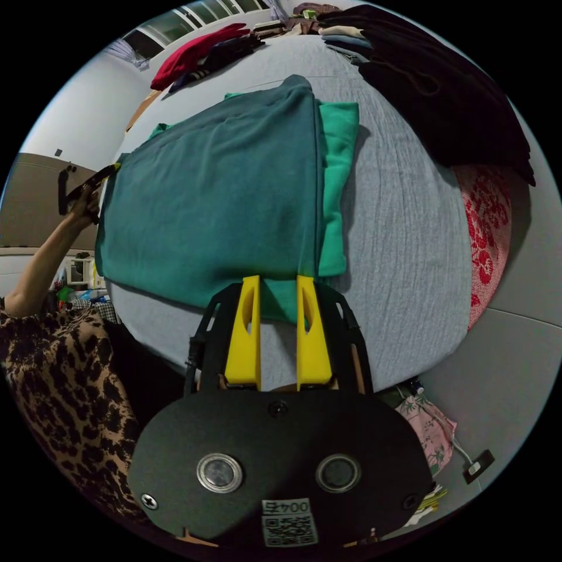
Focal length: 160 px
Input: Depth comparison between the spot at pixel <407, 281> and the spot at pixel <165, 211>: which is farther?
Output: The spot at pixel <165, 211>
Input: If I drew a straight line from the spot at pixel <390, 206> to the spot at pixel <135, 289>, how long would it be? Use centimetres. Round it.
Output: 46 centimeters
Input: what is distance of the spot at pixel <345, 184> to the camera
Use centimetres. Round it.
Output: 17 centimeters
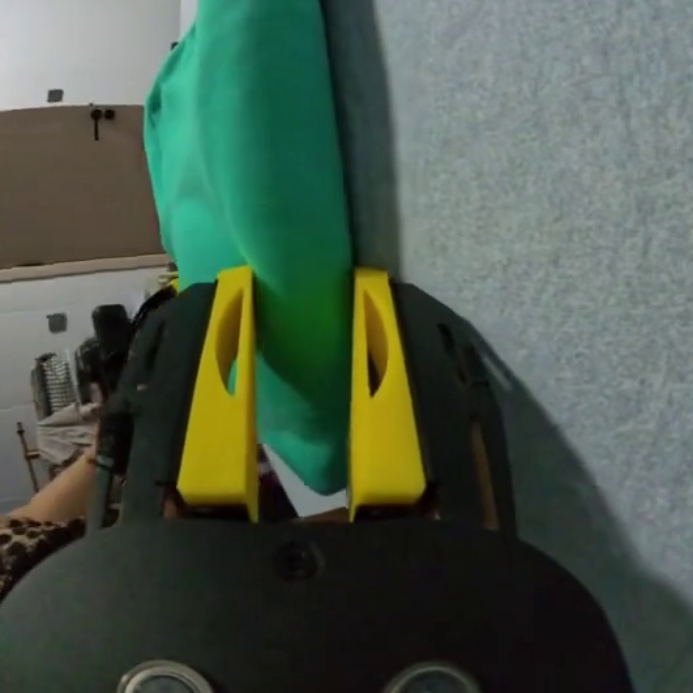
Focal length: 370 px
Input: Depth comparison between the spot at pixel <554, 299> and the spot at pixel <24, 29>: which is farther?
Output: The spot at pixel <24, 29>
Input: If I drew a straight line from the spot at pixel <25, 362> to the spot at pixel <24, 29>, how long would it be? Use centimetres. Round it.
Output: 228 centimeters
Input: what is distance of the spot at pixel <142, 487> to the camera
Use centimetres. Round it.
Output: 6 centimeters
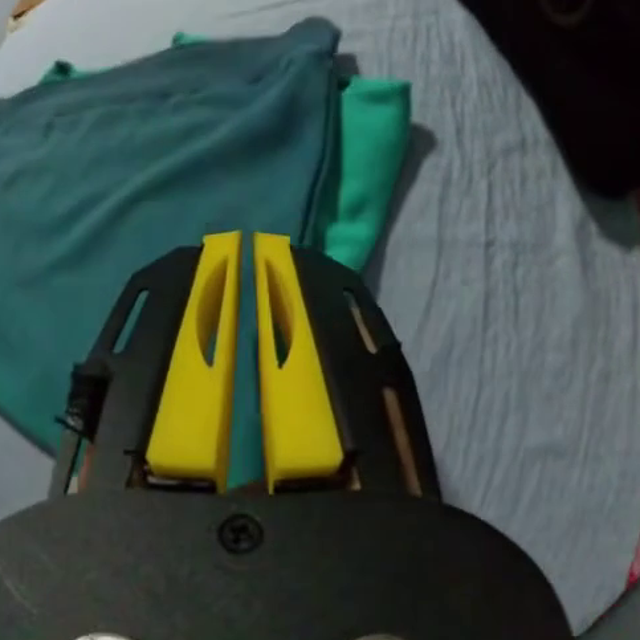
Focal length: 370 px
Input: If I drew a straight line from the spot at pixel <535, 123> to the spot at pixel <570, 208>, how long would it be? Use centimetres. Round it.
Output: 7 centimeters
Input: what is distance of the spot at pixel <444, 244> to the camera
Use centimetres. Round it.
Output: 22 centimeters
